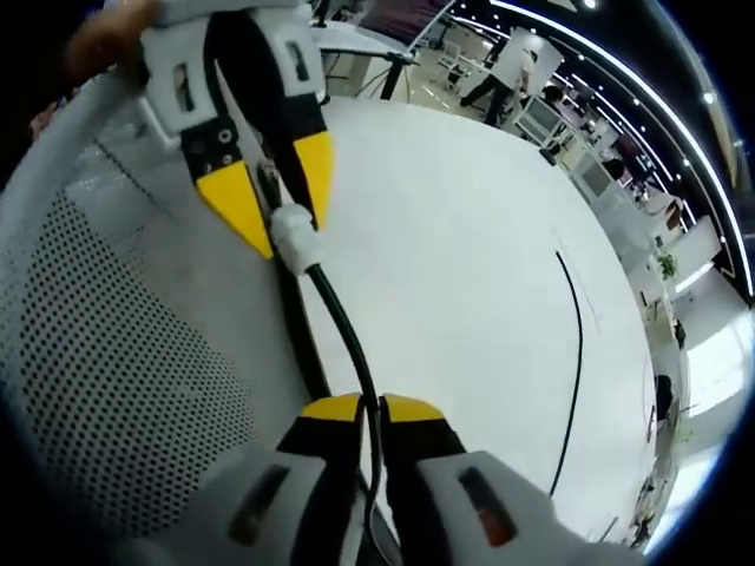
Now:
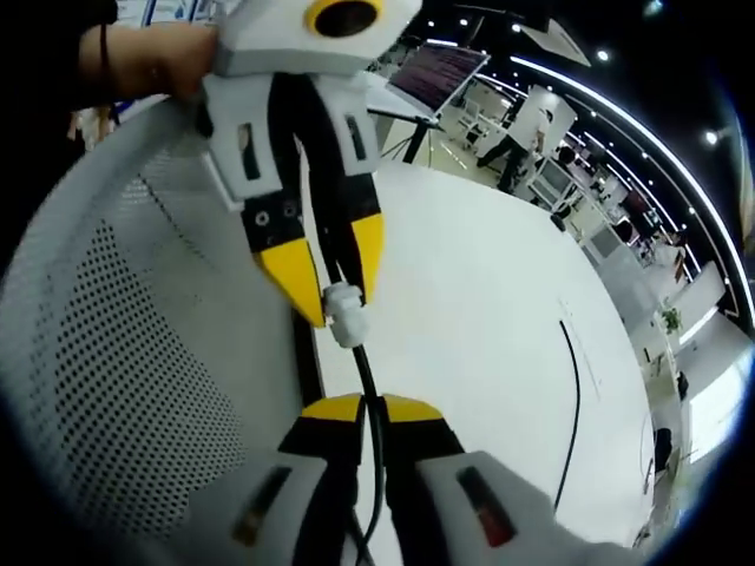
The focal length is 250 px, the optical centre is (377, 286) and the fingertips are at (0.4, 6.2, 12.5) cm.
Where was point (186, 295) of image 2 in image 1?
[168, 259]
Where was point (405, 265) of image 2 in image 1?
[384, 198]
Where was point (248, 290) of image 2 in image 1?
[228, 248]
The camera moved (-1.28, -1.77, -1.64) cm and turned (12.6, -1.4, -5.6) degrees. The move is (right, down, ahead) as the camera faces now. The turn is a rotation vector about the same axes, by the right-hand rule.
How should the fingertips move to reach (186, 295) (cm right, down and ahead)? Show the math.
Match in image 1: (168, 259)
Lens distortion: too large to triangulate
Depth ~ 23.0 cm
Right of the camera ~ -22.3 cm
Down from the camera ~ 1.0 cm
Offset = (right, down, depth) - fingertips = (-22.3, 1.0, 23.0) - (0.4, 6.2, 12.5) = (-22.7, -5.2, 10.5) cm
Between the fingers? no
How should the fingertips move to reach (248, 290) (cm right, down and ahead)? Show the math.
Match in image 1: (228, 248)
Lens distortion: too large to triangulate
Depth ~ 26.5 cm
Right of the camera ~ -15.1 cm
Down from the camera ~ 0.5 cm
Offset = (right, down, depth) - fingertips = (-15.1, 0.5, 26.5) - (0.4, 6.2, 12.5) = (-15.5, -5.7, 14.0) cm
Between the fingers? no
